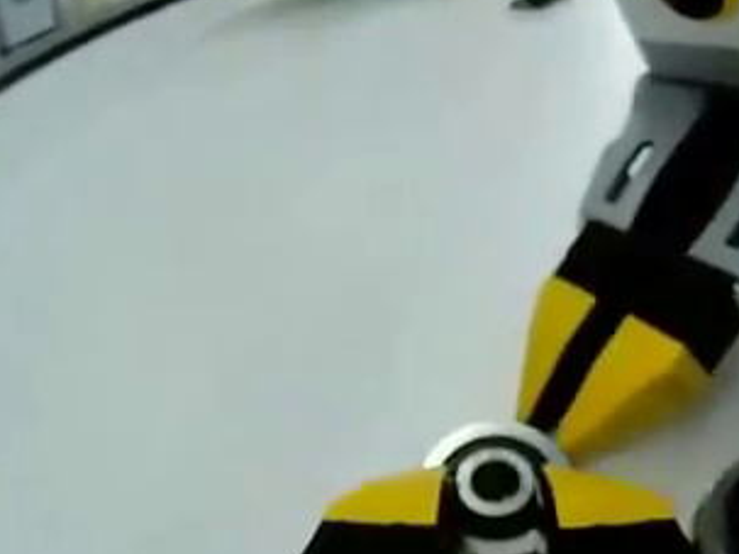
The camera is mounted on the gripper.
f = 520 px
direct distance the spot at x=635, y=442–the metal wheel at x=498, y=484: 5.0 cm.
est. distance the spot at x=259, y=123 to the spot at x=315, y=150: 7.8 cm.
the metal wheel at x=498, y=484 range from camera: 12.7 cm.
the spot at x=118, y=76 depth value: 58.6 cm.
true distance the spot at x=308, y=67 to the spot at x=115, y=13: 215.1 cm.
range the spot at x=118, y=76 to the spot at x=313, y=452: 60.9 cm.
farther from viewpoint the spot at x=259, y=123 vs the spot at x=115, y=13: The spot at x=115, y=13.
